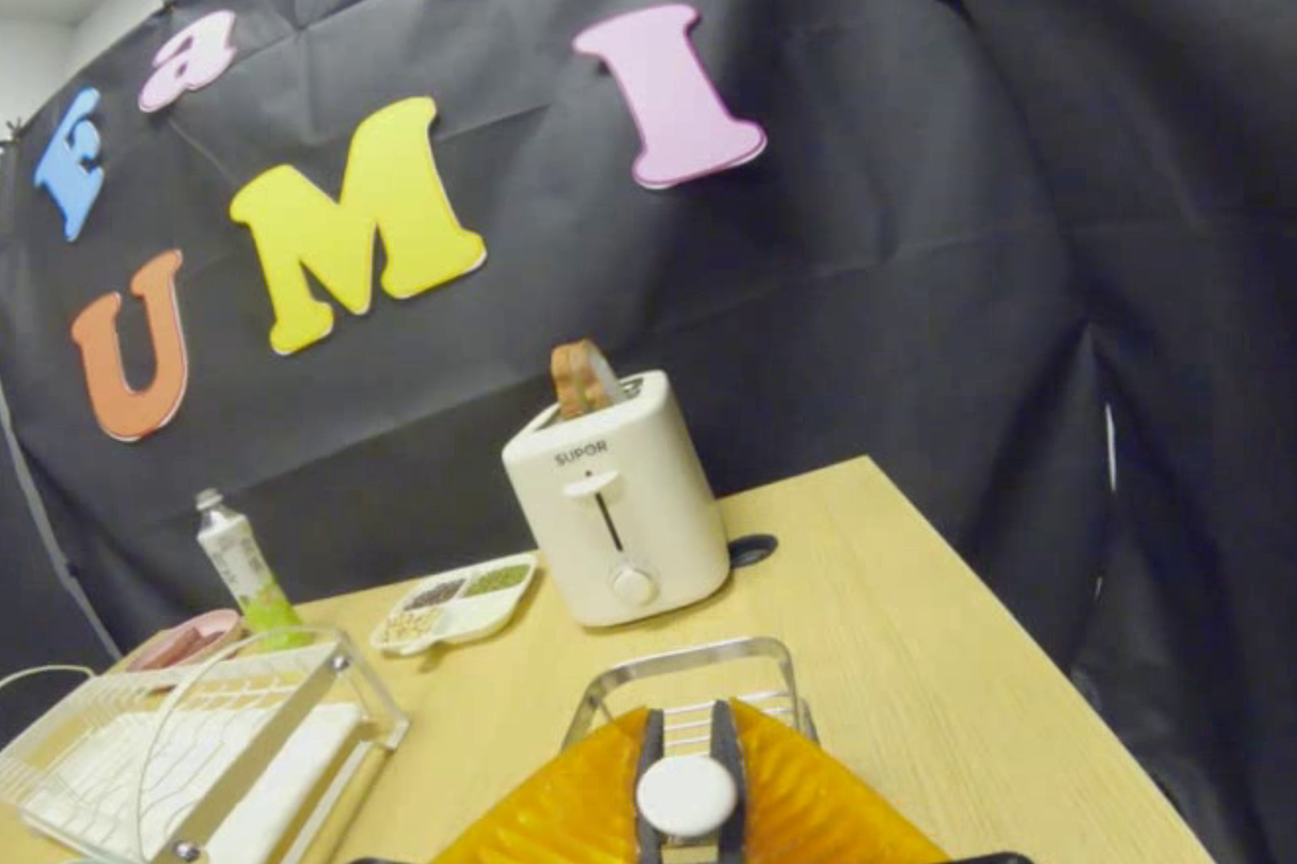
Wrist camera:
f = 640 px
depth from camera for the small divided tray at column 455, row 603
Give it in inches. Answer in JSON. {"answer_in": 20.9}
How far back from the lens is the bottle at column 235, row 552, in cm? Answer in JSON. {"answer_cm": 51.6}
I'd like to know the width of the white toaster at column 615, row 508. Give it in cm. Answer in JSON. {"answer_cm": 12.1}
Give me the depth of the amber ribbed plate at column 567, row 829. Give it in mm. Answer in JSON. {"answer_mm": 85}
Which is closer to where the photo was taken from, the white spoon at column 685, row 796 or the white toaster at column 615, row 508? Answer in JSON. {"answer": "white spoon"}
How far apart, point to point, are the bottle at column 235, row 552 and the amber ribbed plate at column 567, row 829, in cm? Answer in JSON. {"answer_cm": 62.4}
